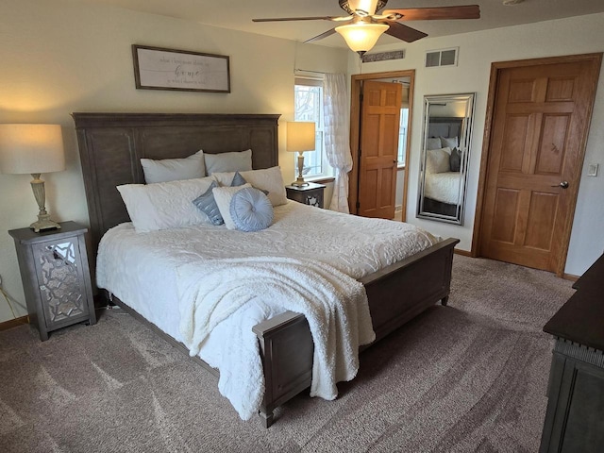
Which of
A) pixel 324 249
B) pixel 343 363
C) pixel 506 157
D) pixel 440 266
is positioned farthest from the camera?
pixel 506 157

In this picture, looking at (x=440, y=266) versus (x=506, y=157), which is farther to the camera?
(x=506, y=157)

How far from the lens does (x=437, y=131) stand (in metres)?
4.58

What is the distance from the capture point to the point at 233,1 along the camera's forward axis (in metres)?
2.99

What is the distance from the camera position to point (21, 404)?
221cm

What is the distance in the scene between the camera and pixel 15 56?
2.78m

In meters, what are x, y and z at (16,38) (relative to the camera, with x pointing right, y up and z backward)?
(-2.00, 1.32, -2.76)

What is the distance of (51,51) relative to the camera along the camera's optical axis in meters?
2.92

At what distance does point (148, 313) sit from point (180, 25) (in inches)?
101

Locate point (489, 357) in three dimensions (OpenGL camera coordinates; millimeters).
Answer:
(1255, -876, -2645)

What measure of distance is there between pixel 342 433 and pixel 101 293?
7.82ft

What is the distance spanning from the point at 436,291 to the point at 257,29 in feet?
9.91

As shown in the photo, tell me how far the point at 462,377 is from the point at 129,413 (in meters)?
1.94

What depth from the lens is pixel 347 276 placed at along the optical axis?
2324 millimetres

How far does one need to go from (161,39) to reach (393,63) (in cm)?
270

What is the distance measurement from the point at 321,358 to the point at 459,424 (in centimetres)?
79

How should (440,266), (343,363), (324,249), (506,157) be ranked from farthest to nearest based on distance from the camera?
(506,157), (440,266), (324,249), (343,363)

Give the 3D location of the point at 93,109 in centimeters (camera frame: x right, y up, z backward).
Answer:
(-168, 94, -319)

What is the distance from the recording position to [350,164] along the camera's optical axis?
17.5 feet

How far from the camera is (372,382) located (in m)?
2.38

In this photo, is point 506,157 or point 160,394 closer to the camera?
point 160,394

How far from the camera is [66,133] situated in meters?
3.08

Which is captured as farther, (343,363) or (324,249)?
(324,249)
